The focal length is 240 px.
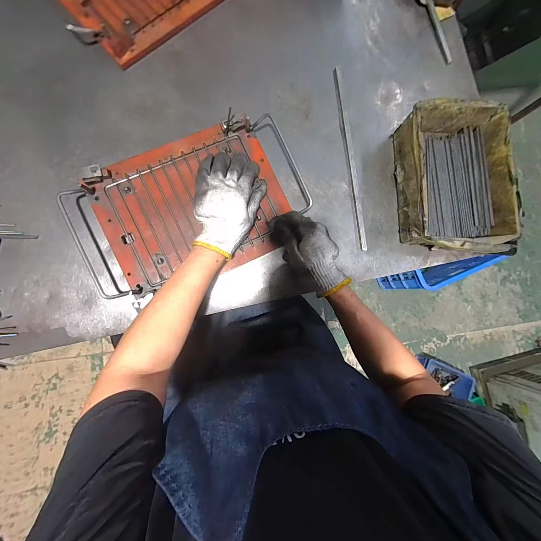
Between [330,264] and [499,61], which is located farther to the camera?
[499,61]

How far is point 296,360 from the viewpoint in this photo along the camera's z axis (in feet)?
1.06

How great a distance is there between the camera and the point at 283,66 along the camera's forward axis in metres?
0.47

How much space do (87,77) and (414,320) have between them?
1397mm

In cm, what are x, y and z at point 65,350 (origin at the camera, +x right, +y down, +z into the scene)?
(-89.4, 35.0, 106.3)

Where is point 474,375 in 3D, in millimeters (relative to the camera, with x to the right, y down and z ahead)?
(967, 497, 1155)

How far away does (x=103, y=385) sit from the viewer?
0.816 ft

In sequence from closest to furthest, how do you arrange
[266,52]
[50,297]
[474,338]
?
[50,297] < [266,52] < [474,338]

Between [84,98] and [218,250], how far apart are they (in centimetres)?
37.0

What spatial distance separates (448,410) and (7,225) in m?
0.68

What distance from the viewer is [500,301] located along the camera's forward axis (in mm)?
1235

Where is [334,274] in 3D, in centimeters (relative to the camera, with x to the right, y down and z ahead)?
(9.4, 0.6, 36.1)

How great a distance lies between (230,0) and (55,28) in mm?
314

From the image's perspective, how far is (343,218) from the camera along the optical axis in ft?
1.51

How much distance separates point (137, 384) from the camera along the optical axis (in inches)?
10.05

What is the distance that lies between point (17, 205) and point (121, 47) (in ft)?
1.04

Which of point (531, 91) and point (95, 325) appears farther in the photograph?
point (531, 91)

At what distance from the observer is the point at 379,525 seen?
0.16m

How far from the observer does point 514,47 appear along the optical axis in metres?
1.25

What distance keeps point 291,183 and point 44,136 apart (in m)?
0.42

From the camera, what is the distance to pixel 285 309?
21.20 inches

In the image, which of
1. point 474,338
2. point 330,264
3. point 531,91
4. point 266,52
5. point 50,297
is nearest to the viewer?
point 330,264

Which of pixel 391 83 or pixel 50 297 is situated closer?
pixel 50 297
